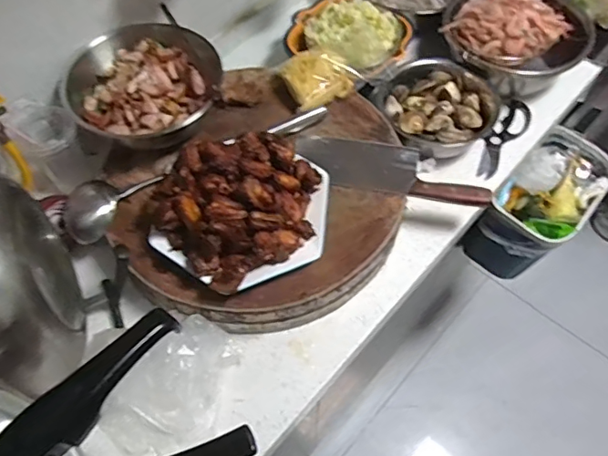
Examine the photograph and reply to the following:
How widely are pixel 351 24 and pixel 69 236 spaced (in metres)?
0.598

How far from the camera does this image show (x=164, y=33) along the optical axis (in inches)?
32.56

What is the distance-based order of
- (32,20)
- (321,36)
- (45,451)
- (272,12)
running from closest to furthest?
(45,451) < (32,20) < (321,36) < (272,12)

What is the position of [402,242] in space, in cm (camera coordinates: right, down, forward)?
(15.7, 2.3, 83.6)

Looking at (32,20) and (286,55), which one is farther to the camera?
(286,55)

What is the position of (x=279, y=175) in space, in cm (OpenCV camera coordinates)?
(-3.4, -7.1, 70.4)

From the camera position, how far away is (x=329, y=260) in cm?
72.5

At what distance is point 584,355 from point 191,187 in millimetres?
1369

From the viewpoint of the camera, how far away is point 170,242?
710mm

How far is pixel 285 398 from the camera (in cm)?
70.3

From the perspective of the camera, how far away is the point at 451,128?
0.902 metres

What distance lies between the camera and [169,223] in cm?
69.7

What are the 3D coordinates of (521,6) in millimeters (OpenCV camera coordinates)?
(362, -368, 891)

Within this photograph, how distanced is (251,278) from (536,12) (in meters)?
0.657

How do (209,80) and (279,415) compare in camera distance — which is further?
(209,80)

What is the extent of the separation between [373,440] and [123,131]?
111.1cm

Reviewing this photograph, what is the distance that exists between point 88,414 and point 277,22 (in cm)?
90.6

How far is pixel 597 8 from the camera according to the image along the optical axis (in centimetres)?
105.5

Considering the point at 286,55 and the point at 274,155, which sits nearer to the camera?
the point at 274,155

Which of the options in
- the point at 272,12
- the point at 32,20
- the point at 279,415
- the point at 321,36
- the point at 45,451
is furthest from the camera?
the point at 272,12

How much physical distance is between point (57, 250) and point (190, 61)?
14.60 inches

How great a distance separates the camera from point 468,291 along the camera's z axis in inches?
63.52

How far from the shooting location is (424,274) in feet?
2.622
